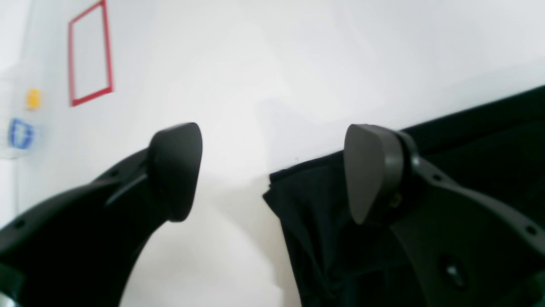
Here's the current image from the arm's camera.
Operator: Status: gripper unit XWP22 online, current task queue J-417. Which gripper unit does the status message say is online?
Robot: The gripper unit online is XWP22.
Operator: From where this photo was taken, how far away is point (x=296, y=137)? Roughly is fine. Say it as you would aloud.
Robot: twenty-three centimetres
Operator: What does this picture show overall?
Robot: A robot gripper's two dark fingers are held open over a white surface with a piece of black fabric lying on it.
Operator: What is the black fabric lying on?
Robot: The black fabric is lying on a white surface.
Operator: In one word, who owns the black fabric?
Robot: Unknown
